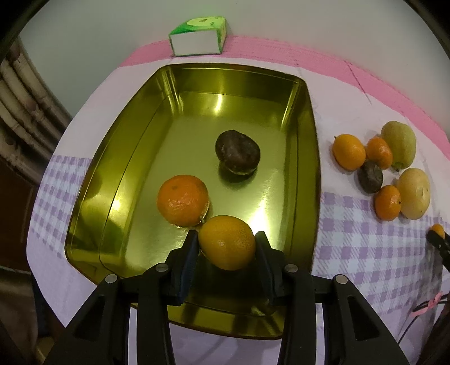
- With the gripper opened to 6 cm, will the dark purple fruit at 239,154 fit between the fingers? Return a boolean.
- True
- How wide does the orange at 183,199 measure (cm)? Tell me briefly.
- Somewhere near 3.8 cm.
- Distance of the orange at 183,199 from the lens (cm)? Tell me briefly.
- Depth: 11.5 cm.
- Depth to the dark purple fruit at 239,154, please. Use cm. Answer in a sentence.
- The camera is 13.2 cm from the dark purple fruit at 239,154.
